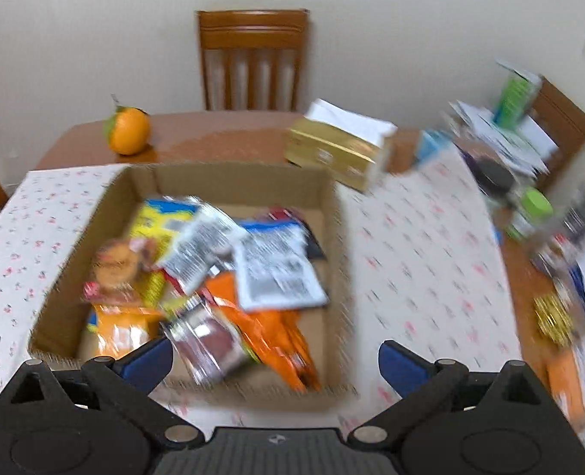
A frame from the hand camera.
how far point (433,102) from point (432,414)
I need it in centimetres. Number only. 136.9
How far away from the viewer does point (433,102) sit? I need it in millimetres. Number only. 1155
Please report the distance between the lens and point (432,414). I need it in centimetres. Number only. 6.1
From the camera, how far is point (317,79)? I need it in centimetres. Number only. 113.0
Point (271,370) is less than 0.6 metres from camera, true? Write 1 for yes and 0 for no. 1
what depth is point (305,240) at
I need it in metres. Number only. 0.330
